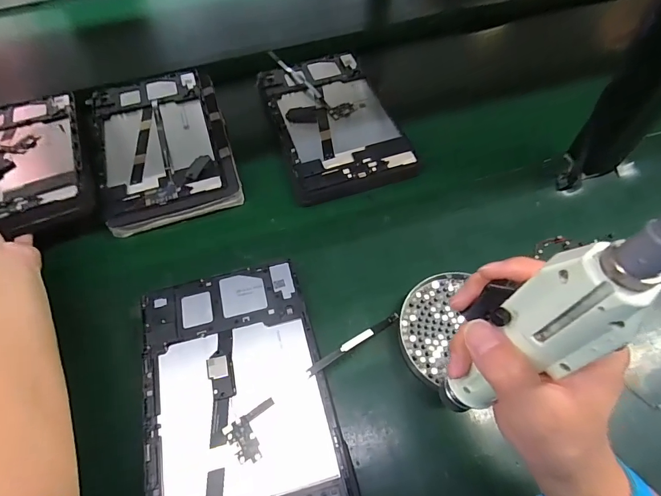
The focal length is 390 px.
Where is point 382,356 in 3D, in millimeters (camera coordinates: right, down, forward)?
(46, 99, 352)

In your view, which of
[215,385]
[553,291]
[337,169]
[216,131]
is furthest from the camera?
[216,131]

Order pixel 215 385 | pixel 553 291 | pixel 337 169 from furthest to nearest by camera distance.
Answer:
pixel 337 169
pixel 215 385
pixel 553 291

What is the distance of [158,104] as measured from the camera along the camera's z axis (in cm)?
53.4

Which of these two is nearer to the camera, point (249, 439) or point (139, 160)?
point (249, 439)

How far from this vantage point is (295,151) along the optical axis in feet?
1.564

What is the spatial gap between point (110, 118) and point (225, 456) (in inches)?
18.32

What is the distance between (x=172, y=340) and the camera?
1.127 feet

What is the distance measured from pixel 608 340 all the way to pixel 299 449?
228 mm

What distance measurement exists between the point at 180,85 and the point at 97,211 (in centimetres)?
24.8

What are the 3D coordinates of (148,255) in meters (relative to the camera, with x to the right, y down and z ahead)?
(-0.200, 0.008, 0.414)

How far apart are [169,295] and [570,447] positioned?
1.076ft

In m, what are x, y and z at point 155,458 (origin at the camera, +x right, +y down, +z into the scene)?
(-0.136, 0.164, 0.295)

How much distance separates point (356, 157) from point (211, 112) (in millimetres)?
218

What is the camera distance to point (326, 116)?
1.681 ft

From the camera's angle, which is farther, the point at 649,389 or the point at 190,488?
the point at 649,389

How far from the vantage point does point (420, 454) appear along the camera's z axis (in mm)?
313

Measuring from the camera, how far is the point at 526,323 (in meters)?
0.187

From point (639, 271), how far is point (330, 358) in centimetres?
24.2

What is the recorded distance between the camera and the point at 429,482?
305mm

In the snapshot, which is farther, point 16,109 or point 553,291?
point 16,109

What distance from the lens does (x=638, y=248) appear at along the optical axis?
5.49 inches

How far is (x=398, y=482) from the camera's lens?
12.07 inches
